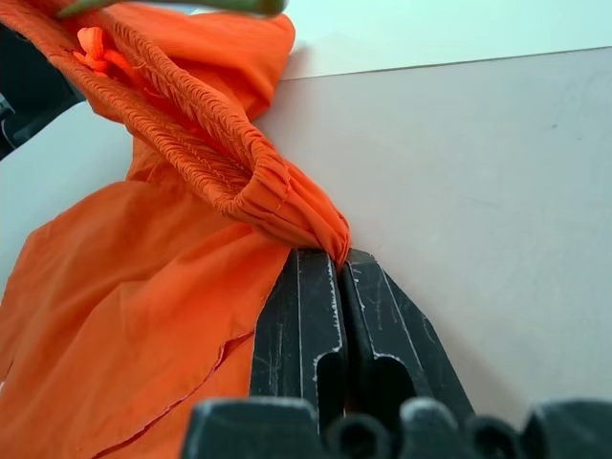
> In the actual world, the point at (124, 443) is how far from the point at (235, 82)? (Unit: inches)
7.4 inches.
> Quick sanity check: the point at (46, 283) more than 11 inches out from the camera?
No.
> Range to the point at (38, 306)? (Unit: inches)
8.2 inches.
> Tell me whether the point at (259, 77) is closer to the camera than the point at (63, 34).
No.
